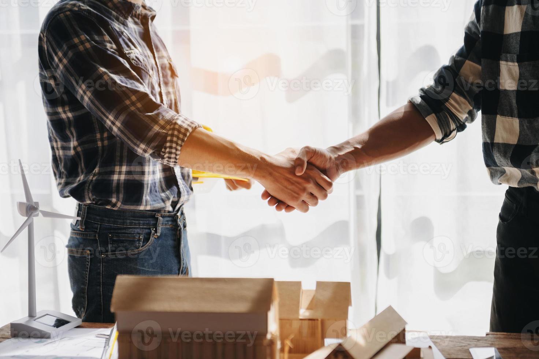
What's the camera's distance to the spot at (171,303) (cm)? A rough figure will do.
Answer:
~87 centimeters.
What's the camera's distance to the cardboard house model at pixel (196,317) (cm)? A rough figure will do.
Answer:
~87 centimeters.
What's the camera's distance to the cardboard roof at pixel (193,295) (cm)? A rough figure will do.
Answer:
~88 centimeters.
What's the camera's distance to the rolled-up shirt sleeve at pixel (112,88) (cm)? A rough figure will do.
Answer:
~127 centimeters.
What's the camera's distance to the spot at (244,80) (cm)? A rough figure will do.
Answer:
~185 centimeters.
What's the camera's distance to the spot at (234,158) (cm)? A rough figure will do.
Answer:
~138 centimeters.
